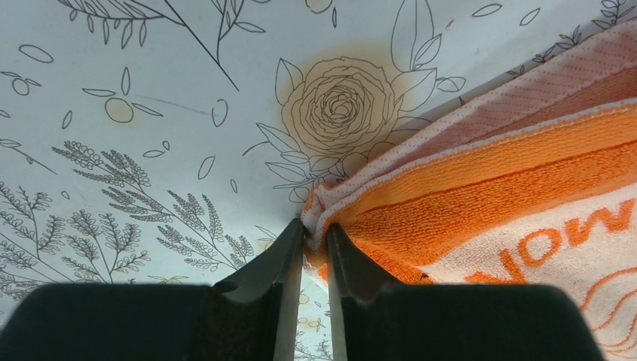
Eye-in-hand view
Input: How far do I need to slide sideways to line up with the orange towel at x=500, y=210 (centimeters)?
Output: 7.7 cm to the right
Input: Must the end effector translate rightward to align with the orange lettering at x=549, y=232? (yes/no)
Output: yes
